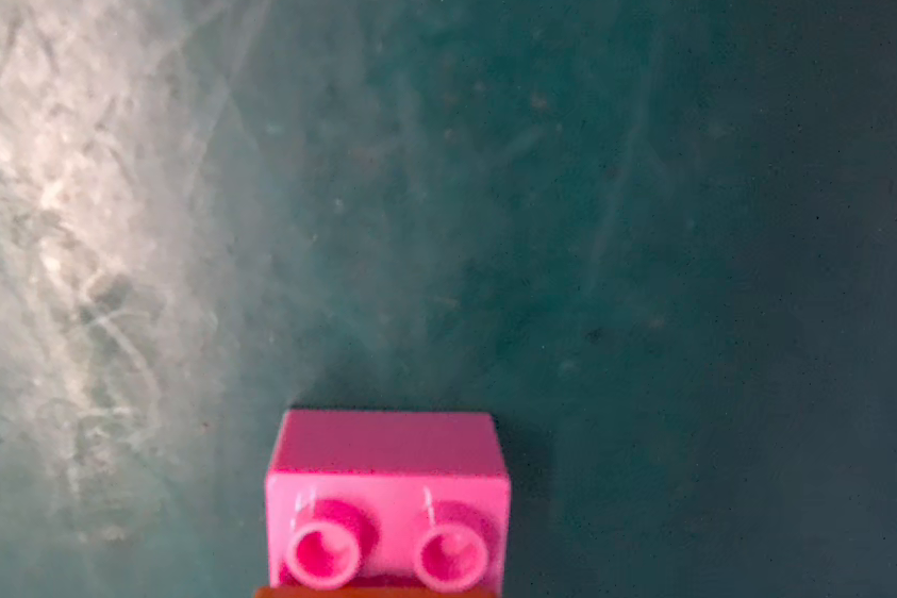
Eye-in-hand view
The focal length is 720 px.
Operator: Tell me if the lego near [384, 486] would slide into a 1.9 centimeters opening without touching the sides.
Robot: No.
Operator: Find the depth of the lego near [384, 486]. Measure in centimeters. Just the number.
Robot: 9.2
